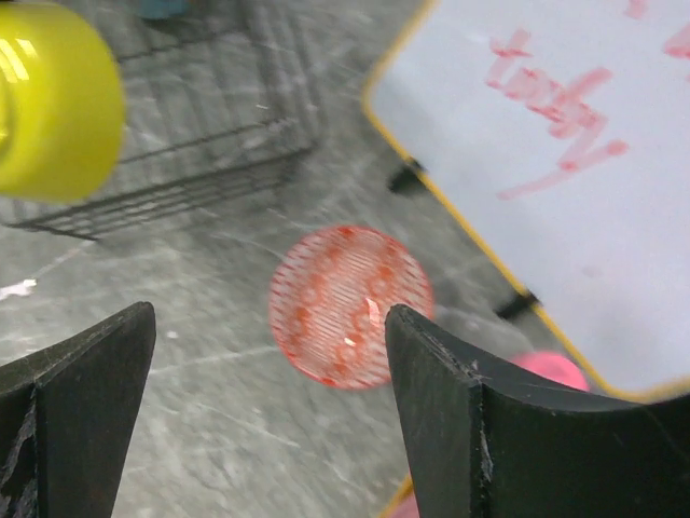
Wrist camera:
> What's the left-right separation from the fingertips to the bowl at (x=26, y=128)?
It's 120 mm left.
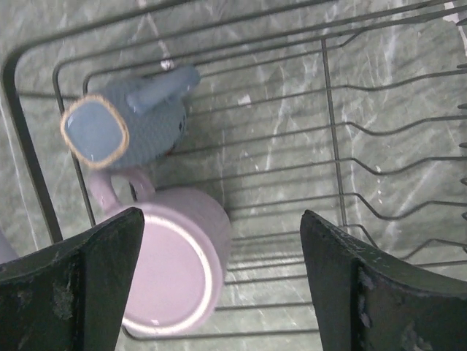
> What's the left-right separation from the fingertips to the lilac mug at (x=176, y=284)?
It's 33 mm left.
